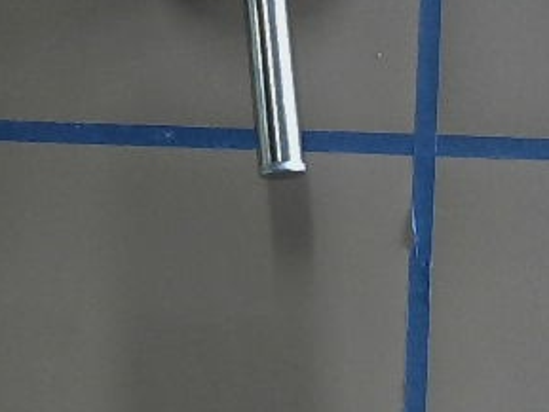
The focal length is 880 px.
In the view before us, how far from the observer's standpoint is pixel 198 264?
410mm

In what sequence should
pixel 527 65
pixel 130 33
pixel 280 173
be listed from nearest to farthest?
pixel 280 173, pixel 527 65, pixel 130 33

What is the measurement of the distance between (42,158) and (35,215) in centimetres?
2.7

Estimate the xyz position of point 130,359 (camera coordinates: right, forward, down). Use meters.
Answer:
(-0.065, 0.414, 0.070)

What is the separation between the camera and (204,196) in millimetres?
410

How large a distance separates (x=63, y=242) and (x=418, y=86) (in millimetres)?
179

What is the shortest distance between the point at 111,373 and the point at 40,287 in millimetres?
51

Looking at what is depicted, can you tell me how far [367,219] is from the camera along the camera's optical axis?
1.309 ft

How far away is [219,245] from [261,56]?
9.8 centimetres

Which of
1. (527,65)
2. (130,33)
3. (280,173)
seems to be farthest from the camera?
(130,33)

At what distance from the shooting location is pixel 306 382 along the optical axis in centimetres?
40.2

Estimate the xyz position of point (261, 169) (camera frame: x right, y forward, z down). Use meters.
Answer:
(-0.005, 0.348, -0.014)

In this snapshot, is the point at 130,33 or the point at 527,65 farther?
the point at 130,33

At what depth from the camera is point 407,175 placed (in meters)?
0.40

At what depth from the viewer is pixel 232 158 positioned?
0.41 m

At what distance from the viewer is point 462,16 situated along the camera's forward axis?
1.290ft

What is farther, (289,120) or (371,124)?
(371,124)

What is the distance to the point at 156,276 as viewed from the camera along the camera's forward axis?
413 mm

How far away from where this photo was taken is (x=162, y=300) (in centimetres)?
41.2

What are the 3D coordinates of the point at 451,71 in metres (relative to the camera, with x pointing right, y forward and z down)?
(0.081, 0.394, -0.062)

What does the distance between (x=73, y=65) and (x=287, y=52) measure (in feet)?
0.39

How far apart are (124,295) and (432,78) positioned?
17.3cm

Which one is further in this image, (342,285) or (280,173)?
(342,285)
